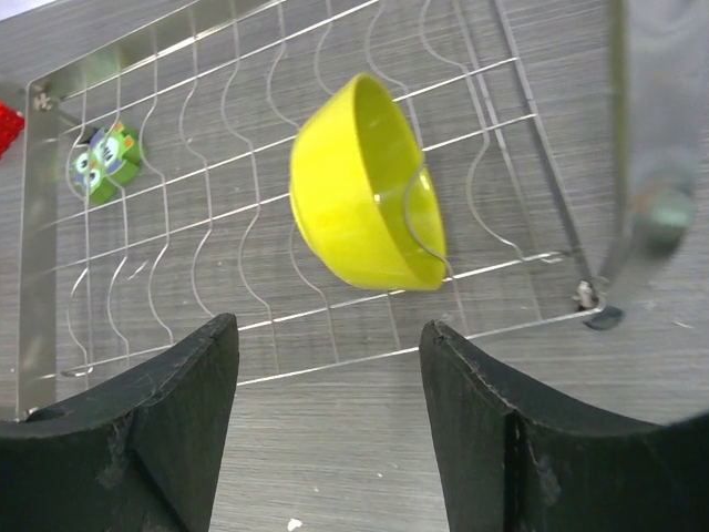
i need the depth for the small green toy at <106, 161>
Answer in cm.
=> In this image, the depth of the small green toy at <106, 161> is roughly 42.4 cm.
Give me the range from the camera to the point at <474, 182>. Answer in cm.
=> The range from the camera to the point at <474, 182> is 32.7 cm.
How far into the scene is the point at <420, 462>, counting from the camera? Answer in cm.
=> Along the camera's viewing axis, the point at <420, 462> is 29.4 cm out.
